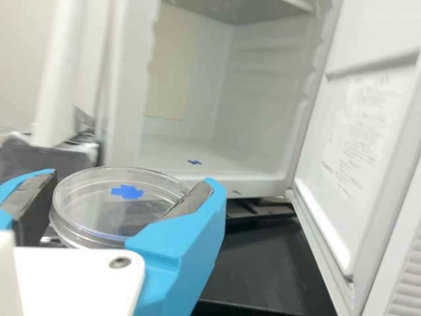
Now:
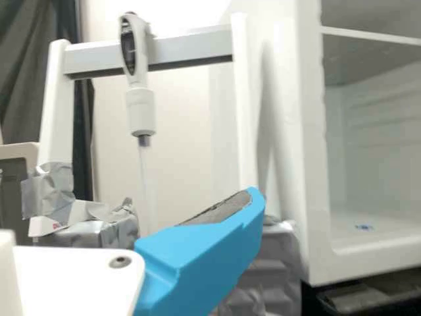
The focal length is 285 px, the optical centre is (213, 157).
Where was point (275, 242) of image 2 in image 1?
[65, 157]
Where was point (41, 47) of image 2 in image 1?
out of view
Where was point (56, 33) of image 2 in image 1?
out of view
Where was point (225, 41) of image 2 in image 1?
out of view
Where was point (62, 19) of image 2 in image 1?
out of view
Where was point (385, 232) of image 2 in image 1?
[208, 168]
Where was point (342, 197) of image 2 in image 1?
[208, 134]
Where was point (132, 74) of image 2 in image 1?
out of view
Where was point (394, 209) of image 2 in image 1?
[240, 151]
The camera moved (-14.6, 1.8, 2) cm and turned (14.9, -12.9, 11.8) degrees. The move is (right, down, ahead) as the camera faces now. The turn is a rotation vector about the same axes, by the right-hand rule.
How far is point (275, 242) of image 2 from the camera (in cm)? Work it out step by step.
In image 1: (65, 157)
Lens distortion: small
With the camera's turn undone = (65, 157) rotated by (-14.9, 12.9, -11.8) degrees = (145, 253)
Shift in x = 145 - 275 = -130 px
Pixels from centre = 145 - 213 = -68 px
Depth = (focal length × move right - pixels from centre × move ahead) / shift = (285 × (-14.6) - (-68) × 2) / (-130) = (-4161 - (-136)) / (-130) = -4025 / (-130) = 31.0 cm
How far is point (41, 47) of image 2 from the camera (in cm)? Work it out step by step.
In image 1: out of view, so can't triangulate
Depth by eye ≈ 93.3 cm
